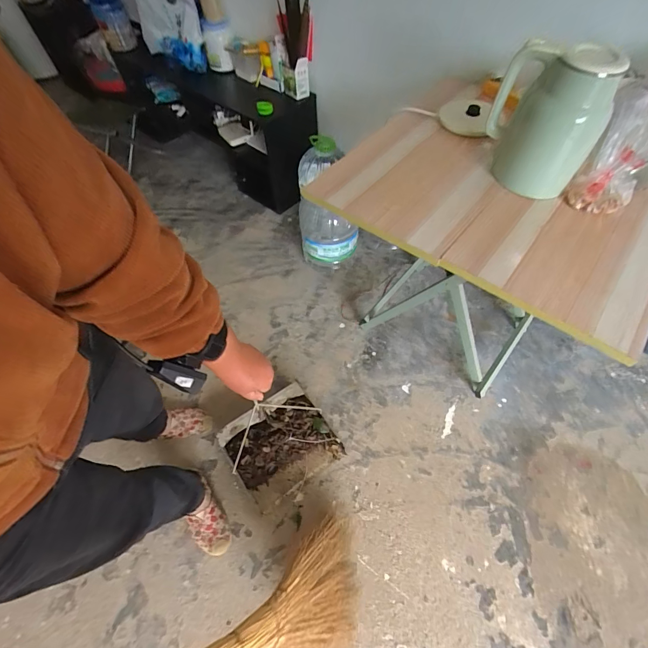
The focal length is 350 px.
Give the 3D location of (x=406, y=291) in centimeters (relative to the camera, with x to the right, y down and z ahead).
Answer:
(35.2, -13.4, 147.1)

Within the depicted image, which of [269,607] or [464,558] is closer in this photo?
[269,607]

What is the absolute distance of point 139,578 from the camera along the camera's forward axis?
94.8cm

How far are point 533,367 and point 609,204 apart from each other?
69.1 centimetres

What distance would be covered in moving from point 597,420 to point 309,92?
5.223 feet

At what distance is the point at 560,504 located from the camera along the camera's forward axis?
1.01 metres

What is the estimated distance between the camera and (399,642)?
0.84 meters

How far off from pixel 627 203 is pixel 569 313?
14.67 inches

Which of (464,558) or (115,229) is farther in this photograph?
(464,558)

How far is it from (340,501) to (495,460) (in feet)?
1.68

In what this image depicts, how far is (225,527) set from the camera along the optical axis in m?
0.97

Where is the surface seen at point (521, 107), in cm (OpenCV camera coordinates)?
(37.8, -41.3, 67.0)

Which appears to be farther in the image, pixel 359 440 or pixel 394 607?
pixel 359 440

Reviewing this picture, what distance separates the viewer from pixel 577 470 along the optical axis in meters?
1.06

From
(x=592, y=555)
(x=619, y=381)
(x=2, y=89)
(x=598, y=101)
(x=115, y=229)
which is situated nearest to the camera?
(x=2, y=89)

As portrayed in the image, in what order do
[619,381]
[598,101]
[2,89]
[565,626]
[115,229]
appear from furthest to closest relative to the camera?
[619,381], [565,626], [598,101], [115,229], [2,89]

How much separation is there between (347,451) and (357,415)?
12.3 cm

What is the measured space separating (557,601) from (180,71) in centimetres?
245.2

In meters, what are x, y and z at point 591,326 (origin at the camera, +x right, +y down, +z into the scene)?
(0.447, 0.005, 0.567)

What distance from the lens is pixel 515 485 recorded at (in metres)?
1.04

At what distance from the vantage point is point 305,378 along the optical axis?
124.7 cm

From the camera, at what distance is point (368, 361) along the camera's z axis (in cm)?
128.3

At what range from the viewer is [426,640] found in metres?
0.84
